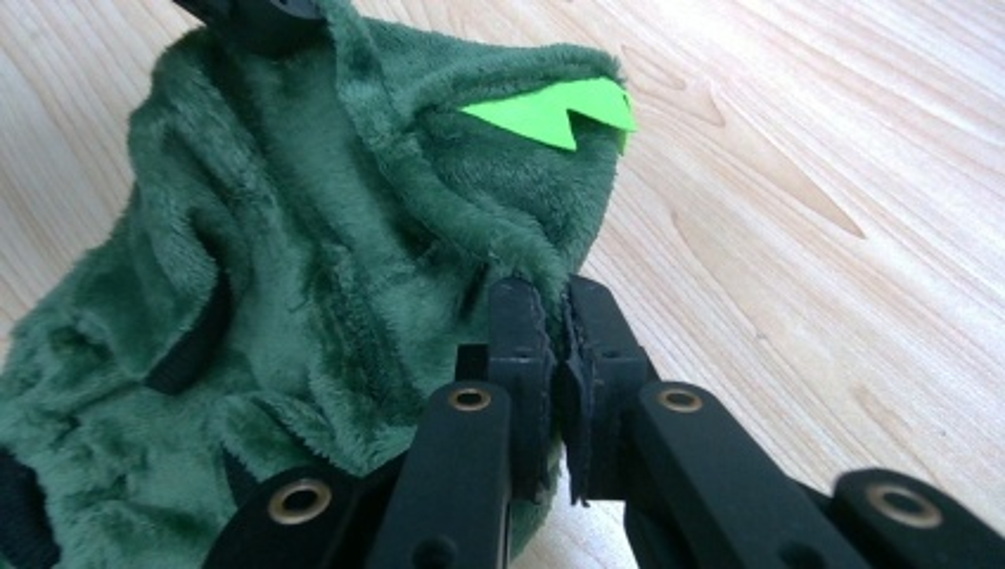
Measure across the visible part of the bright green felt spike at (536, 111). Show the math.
Actual size ≈ 3.2 cm
Endpoints: (463, 108), (633, 115)
Apparent size = √((633 - 463)² + (115 - 108)²) = 170 px
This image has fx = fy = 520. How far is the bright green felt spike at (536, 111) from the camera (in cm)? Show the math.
Depth = focal length · actual size / apparent size = 520 · 3.2 / 170 = 9.8 cm
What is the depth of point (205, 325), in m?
0.121
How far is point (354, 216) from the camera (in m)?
0.120
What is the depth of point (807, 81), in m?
0.230
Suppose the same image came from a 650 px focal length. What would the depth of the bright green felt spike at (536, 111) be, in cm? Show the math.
Depth = focal length · actual size / apparent size = 650 · 3.2 / 170 = 12.2 cm
